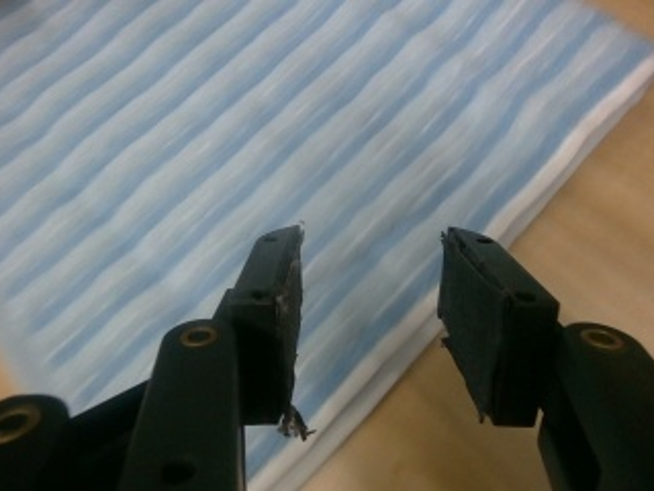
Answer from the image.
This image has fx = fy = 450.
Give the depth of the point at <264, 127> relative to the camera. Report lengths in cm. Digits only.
18.8
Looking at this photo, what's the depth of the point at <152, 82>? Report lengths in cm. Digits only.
20.4
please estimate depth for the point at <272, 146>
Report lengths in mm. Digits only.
185
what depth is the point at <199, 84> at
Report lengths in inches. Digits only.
7.9
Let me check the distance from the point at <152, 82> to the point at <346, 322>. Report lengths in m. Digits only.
0.142
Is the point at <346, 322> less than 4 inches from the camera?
No.
